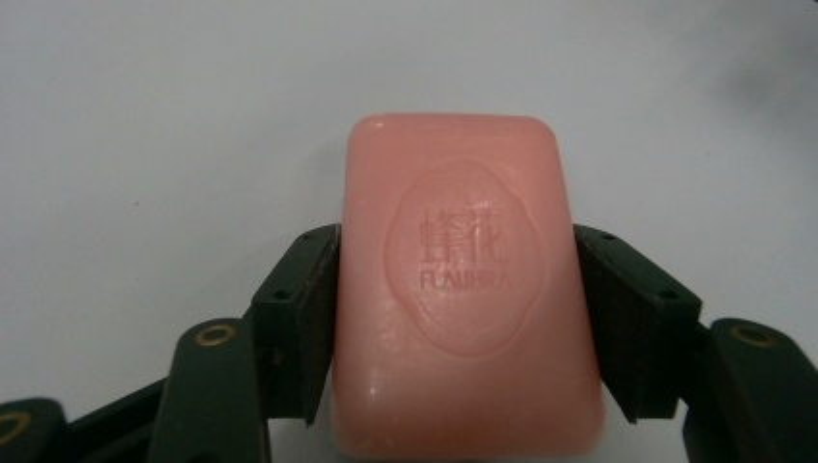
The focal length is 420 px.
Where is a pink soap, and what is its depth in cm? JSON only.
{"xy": [467, 375], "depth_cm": 7.3}
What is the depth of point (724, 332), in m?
0.06
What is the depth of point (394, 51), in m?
0.15
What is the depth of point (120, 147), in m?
0.13
